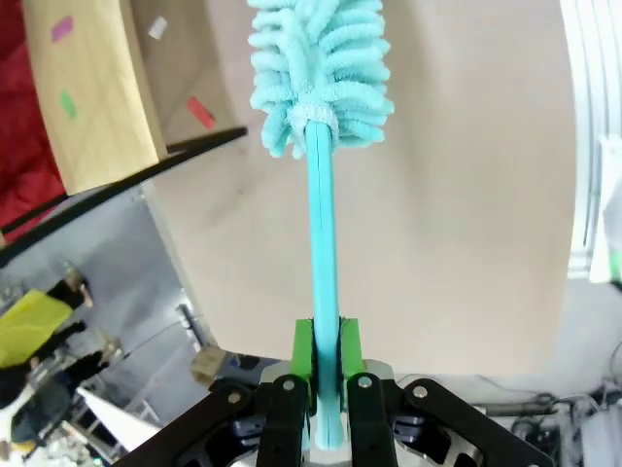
Question: Checking: how far is the duster handle at (321, 233) from my camera right now?
Answer: Roughly 13.5 centimeters.

Question: What is the depth value of the shelf at (92, 98)?
Answer: It's 29.0 centimeters away.

Question: Estimate how far the duster handle at (321, 233) lies from the shelf at (92, 98) in the physical scene.
Answer: I get 31.2 centimeters.

Question: Camera-to-spot at pixel (187, 337) range?
Answer: It's about 239.0 centimeters away.

Question: Which sits further from the lens, the spot at pixel (356, 95) or the spot at pixel (94, 26)?
Answer: That's the spot at pixel (94, 26).

Question: What is the distance between the camera and the spot at pixel (86, 358)?
Answer: The spot at pixel (86, 358) sits about 293.1 centimeters away.

Question: Pick the nearer of the spot at pixel (465, 31) and the spot at pixel (171, 33).
Answer: That would be the spot at pixel (465, 31).

Question: Any idea how far the spot at pixel (171, 33) is from the spot at pixel (86, 358)?
Answer: It's about 363.7 centimeters.

